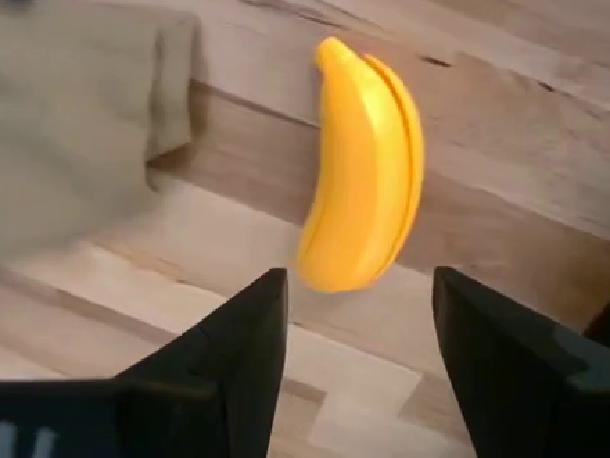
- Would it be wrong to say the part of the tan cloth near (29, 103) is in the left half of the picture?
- no
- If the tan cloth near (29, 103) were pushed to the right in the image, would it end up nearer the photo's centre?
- yes
